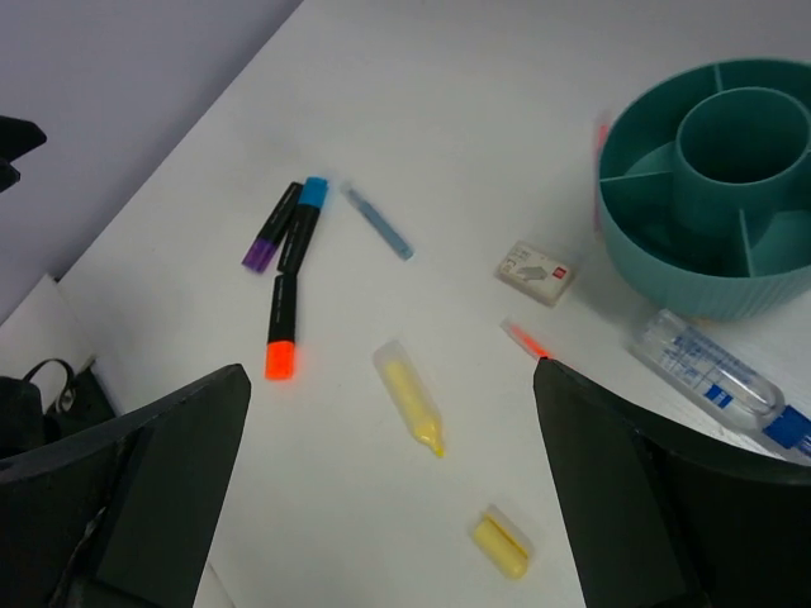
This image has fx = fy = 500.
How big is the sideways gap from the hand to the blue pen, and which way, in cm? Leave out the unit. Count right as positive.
-3.2
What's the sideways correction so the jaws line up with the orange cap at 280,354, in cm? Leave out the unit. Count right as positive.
-11.0
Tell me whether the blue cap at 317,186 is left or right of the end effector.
left
